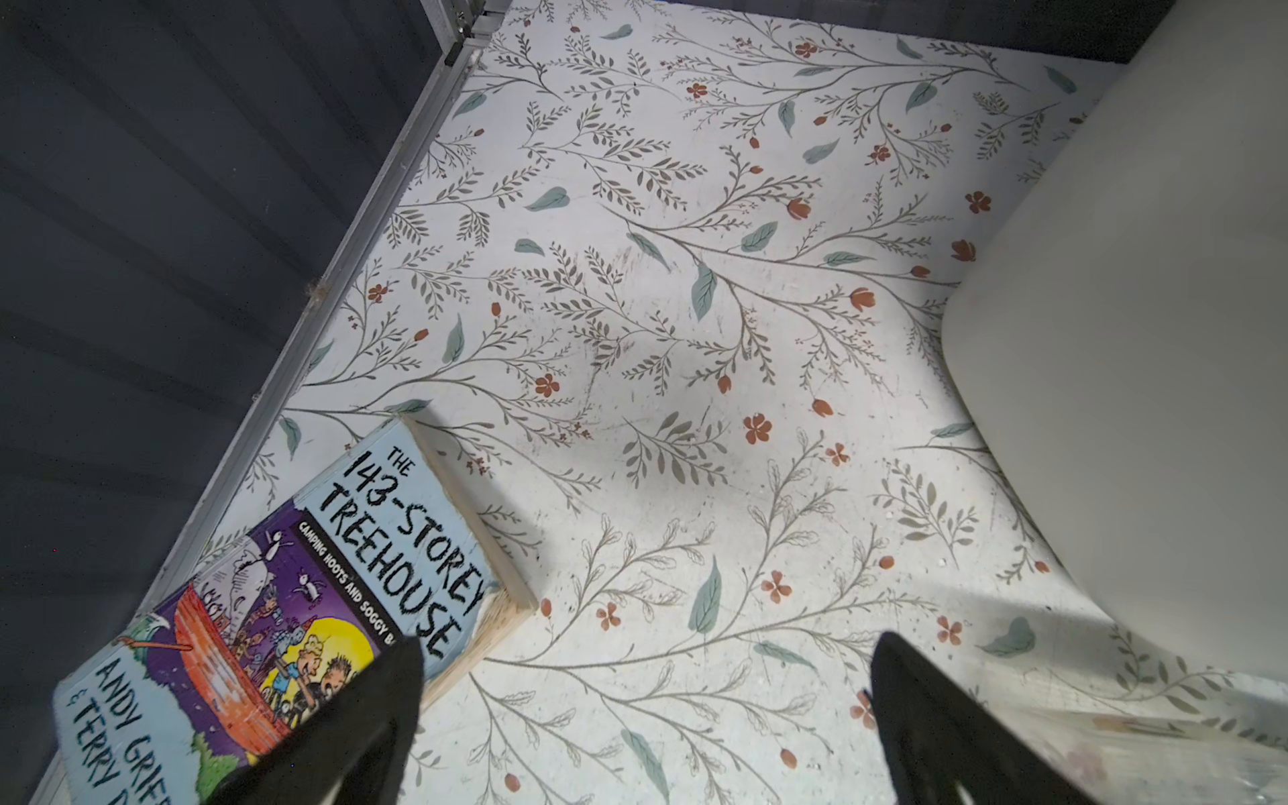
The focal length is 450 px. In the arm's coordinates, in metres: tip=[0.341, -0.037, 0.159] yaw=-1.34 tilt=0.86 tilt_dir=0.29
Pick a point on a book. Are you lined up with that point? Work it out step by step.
Book: pixel (373, 560)
Spot straight below the gripper: (659, 628)
Gap right in the image ≈ -0.141 m
Gap up in the image ≈ 0.030 m
Image right, in the arm's axes = (cos(yaw), sin(yaw)) = (cos(-1.34), sin(-1.34)) = (0.229, -0.973)
Image up, in the arm's axes = (-sin(yaw), cos(yaw)) = (0.973, 0.229)
Move = gap right · image right + gap up · image up = -0.141 · (0.229, -0.973) + 0.030 · (0.973, 0.229) = (-0.003, 0.144) m
New position = tip + move = (0.341, -0.037) + (-0.003, 0.144) = (0.338, 0.107) m
Length of the move = √((-0.003)² + 0.144²) = 0.144 m
Lined up (within 0.02 m)? 0.144 ≥ 0.02, so no
